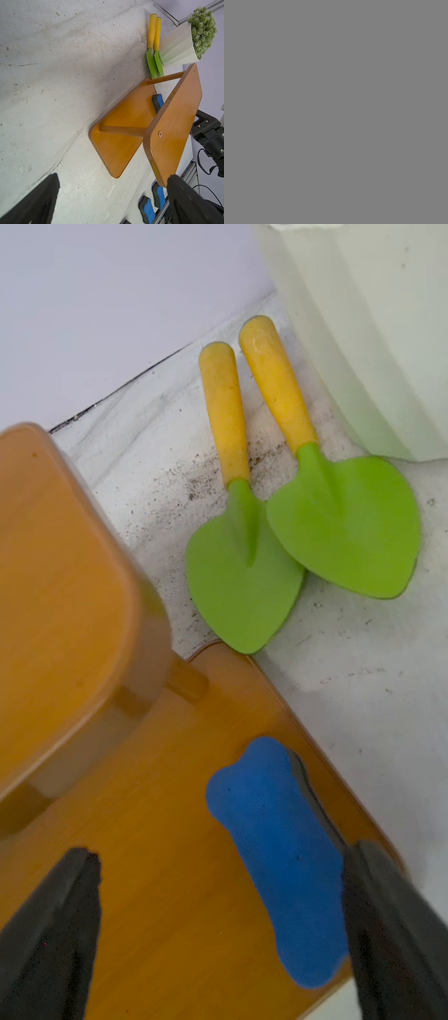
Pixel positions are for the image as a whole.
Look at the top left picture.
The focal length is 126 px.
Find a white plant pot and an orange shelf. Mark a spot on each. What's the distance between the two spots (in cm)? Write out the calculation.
White plant pot: pixel (177, 48), depth: about 43.9 cm
Orange shelf: pixel (175, 124), depth: about 21.6 cm
Offset across the image: about 25.2 cm
Depth offset = 43.9 - 21.6 = 22.3 cm
Distance = sqrt(offset across the image^2 + depth offset^2) = sqrt(25.2^2 + 22.3^2) = 33.7 cm
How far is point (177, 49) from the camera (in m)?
0.441
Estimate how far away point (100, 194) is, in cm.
27.5
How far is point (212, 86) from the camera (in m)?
0.629
